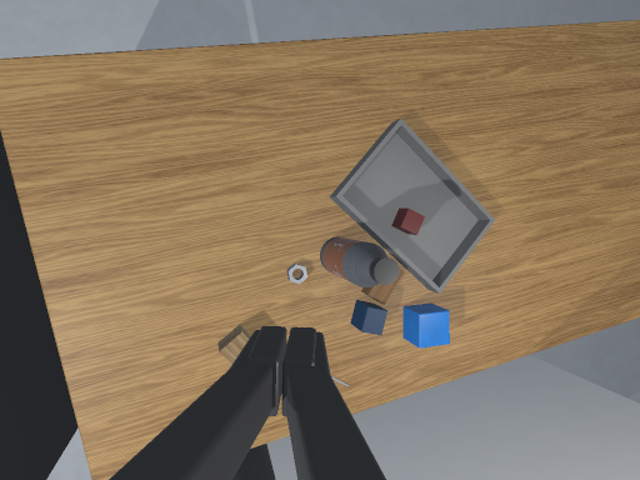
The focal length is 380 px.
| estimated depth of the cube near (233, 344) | 505mm. |
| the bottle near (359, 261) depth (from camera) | 443mm. |
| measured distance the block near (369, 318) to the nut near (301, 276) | 113mm. |
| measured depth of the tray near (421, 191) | 606mm. |
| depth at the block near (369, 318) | 548mm. |
